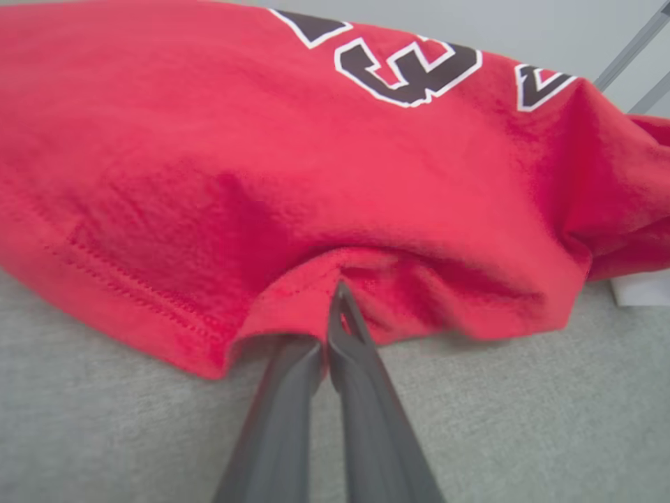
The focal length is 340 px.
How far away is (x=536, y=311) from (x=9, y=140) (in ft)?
0.625

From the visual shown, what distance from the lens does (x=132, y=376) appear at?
3.87 inches

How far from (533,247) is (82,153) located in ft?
0.568

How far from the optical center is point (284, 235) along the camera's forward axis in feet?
0.346

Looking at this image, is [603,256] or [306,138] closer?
[306,138]

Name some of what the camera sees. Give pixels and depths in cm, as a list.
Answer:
- garment [276, 168]: 10.9 cm

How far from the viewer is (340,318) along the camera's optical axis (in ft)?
0.287

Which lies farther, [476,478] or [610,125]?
[610,125]

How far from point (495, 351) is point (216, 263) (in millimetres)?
123

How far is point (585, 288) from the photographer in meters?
0.196

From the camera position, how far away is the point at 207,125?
116 mm

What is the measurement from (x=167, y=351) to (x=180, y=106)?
83mm

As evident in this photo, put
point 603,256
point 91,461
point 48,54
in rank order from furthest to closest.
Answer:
point 603,256 → point 48,54 → point 91,461

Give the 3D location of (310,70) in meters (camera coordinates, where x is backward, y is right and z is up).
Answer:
(-0.148, -0.010, 0.077)

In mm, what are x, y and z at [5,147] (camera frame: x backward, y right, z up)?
(-97, -98, 31)

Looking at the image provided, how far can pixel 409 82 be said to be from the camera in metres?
0.165

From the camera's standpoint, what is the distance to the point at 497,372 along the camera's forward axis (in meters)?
0.144

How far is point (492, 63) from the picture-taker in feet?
0.575
